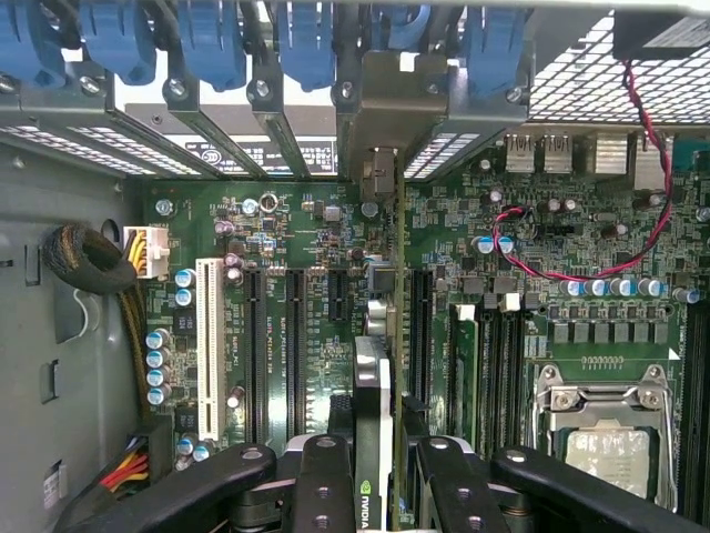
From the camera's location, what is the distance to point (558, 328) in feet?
0.722

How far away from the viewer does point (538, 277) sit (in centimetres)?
21.9

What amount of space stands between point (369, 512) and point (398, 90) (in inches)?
4.70

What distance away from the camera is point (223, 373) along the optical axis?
213 mm

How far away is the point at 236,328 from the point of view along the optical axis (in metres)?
0.214

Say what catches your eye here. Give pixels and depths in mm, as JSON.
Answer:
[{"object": "processor socket", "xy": [604, 443], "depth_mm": 219}, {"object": "gpu", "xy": [374, 376], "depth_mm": 129}, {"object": "motherboard", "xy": [288, 234], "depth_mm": 215}]

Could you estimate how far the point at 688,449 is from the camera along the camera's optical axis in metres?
0.225

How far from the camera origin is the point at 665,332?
0.222 meters

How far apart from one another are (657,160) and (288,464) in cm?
19.6

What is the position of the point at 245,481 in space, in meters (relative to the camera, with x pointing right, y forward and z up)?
(-0.022, 0.089, -0.043)

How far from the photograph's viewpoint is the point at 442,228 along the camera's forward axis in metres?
0.217

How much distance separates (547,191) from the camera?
21.4 cm

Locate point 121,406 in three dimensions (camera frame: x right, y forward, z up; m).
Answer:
(-0.109, 0.203, -0.063)

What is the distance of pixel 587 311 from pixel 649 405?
0.059m

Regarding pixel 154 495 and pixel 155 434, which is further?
pixel 155 434

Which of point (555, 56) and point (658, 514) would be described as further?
point (555, 56)

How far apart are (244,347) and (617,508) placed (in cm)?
17.0

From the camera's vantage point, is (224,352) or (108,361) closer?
(108,361)
